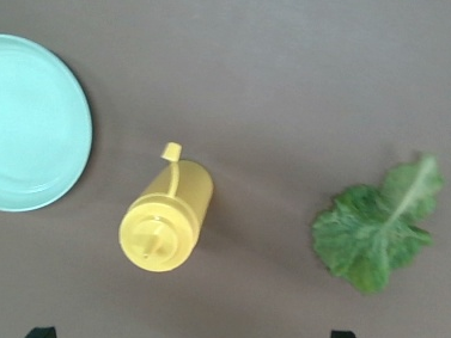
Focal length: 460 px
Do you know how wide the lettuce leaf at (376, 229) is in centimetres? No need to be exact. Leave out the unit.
11
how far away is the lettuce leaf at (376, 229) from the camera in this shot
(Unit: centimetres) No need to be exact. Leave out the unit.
51
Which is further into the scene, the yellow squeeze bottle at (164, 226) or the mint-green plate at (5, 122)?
mint-green plate
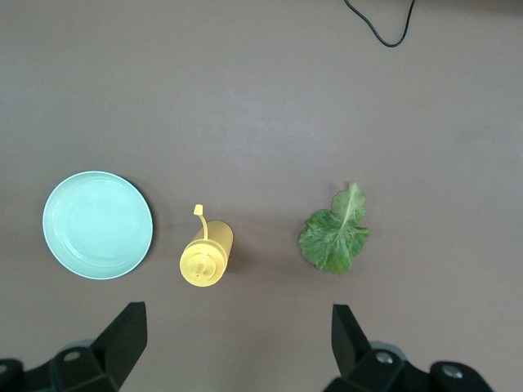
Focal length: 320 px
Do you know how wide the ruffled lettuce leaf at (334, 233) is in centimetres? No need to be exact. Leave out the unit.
11
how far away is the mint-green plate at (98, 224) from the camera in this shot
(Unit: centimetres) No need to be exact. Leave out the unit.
58
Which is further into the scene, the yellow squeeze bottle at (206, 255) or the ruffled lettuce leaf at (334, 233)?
ruffled lettuce leaf
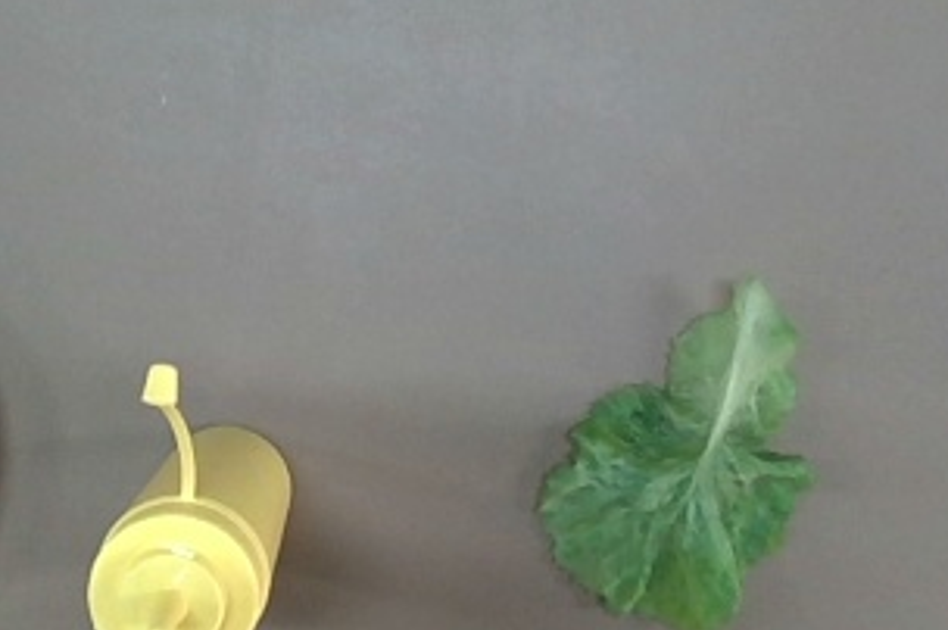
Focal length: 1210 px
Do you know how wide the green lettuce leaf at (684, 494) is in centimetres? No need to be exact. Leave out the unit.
11
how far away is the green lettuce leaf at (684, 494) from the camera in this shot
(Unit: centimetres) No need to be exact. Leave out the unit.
57
